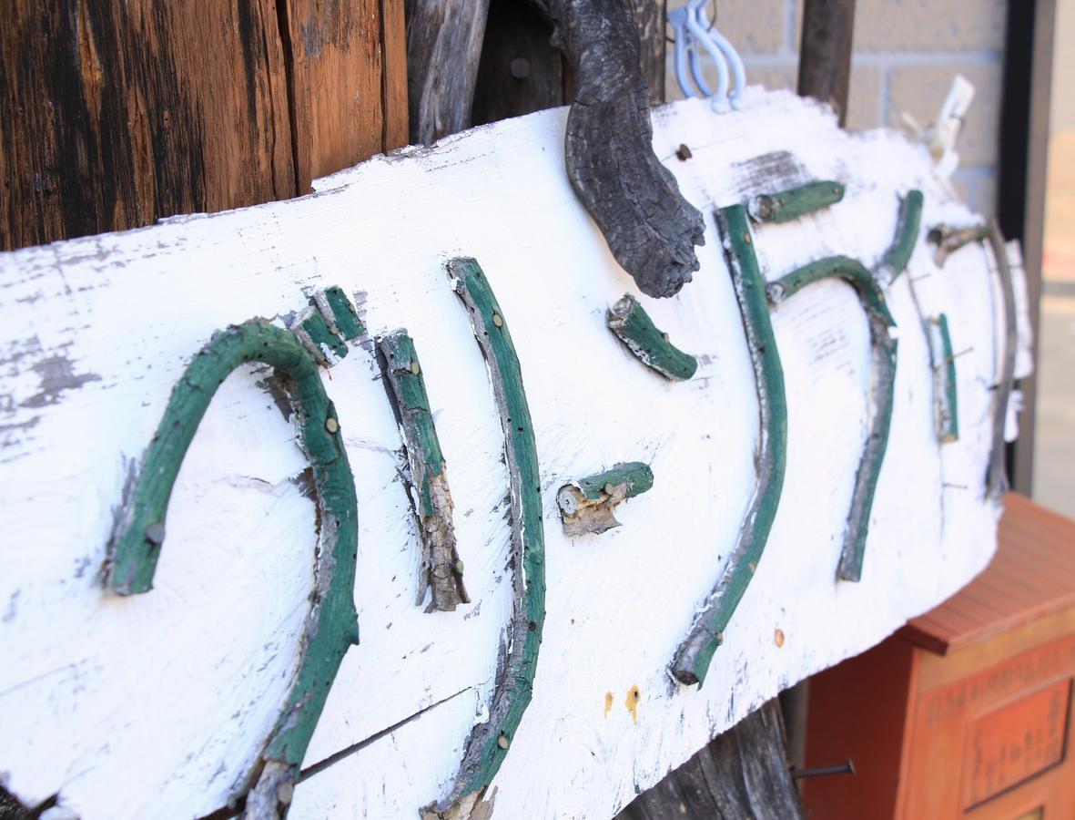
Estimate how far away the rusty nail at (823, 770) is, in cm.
107.6
